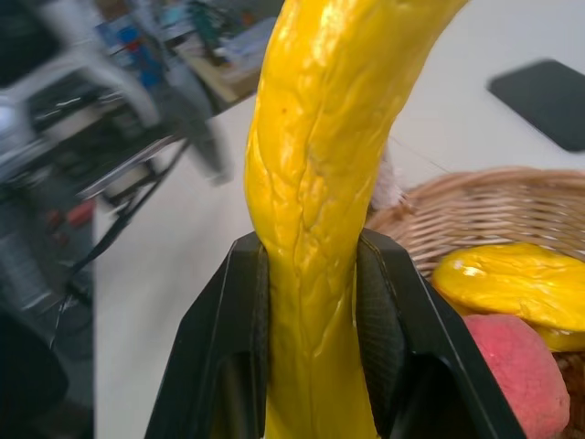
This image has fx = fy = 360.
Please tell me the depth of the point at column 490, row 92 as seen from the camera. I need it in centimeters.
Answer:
It's roughly 41.7 centimeters from the lens.
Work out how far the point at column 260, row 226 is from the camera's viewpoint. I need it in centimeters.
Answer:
Close to 7.8 centimeters.
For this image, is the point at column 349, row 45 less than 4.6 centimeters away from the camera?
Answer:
Nope
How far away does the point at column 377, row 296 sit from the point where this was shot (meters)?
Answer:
About 0.069 meters.
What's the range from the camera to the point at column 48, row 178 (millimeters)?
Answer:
I'd say 147 millimeters.
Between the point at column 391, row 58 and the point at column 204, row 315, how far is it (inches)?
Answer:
Approximately 2.3 inches.
